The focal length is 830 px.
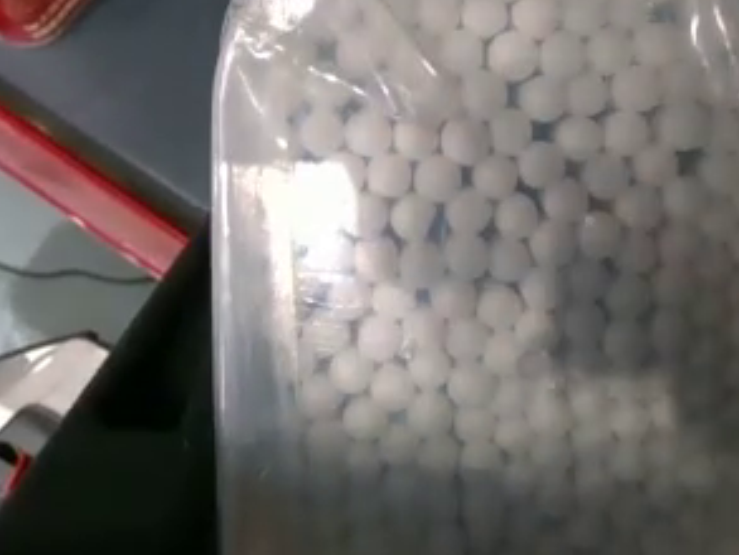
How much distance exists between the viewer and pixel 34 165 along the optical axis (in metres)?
0.303

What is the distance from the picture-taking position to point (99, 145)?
28.7cm

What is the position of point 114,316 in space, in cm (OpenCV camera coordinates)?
(-36.3, 5.4, 123.2)

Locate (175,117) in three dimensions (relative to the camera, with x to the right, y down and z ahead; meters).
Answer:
(-0.066, -0.055, 0.286)

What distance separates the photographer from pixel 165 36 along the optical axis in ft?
0.954

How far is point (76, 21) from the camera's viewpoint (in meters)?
0.293

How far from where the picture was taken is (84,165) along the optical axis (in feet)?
0.966

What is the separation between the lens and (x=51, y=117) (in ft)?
0.953

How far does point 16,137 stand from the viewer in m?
0.298

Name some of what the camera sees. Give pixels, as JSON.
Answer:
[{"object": "wrapped tub", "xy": [535, 268]}]

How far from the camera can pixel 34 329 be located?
4.075 ft
